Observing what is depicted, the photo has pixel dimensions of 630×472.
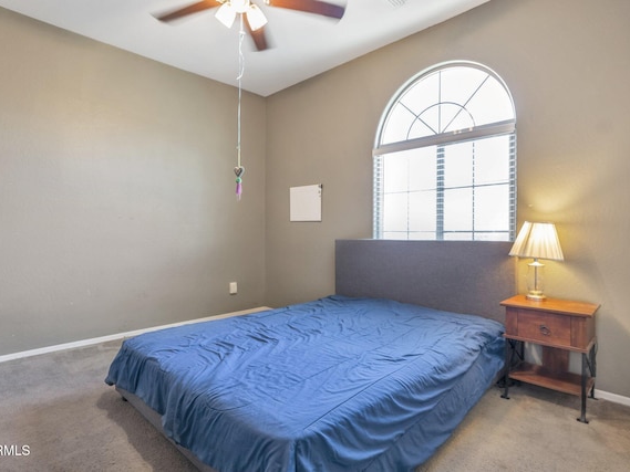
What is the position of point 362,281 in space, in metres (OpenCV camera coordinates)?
(0.45, 0.43, 3.41)

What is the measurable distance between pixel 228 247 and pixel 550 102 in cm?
330

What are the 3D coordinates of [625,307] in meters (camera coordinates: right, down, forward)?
(1.89, 0.44, 2.24)

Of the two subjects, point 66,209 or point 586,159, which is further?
point 66,209

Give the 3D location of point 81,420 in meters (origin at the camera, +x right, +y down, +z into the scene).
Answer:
(-1.30, 1.02, 1.94)

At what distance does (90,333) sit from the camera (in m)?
3.19

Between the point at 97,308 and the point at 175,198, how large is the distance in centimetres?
129

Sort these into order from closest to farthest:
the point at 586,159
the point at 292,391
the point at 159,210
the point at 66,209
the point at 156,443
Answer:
the point at 292,391
the point at 156,443
the point at 586,159
the point at 66,209
the point at 159,210

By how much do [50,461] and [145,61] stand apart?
11.0 ft

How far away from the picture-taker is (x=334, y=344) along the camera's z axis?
2059 millimetres

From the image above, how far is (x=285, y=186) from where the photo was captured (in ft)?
14.1

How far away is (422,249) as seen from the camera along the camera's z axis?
302 cm

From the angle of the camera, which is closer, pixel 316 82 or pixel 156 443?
pixel 156 443

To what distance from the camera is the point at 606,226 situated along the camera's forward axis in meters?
2.29

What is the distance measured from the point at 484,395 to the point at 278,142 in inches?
132

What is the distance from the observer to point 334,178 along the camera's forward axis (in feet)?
12.3

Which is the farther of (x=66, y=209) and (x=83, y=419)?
(x=66, y=209)

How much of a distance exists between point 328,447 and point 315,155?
319cm

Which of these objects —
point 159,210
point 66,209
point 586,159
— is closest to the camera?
point 586,159

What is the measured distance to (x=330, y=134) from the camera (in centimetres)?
380

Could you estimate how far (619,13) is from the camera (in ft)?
7.30

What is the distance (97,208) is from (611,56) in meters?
4.03

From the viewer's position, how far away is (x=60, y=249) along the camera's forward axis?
3030mm
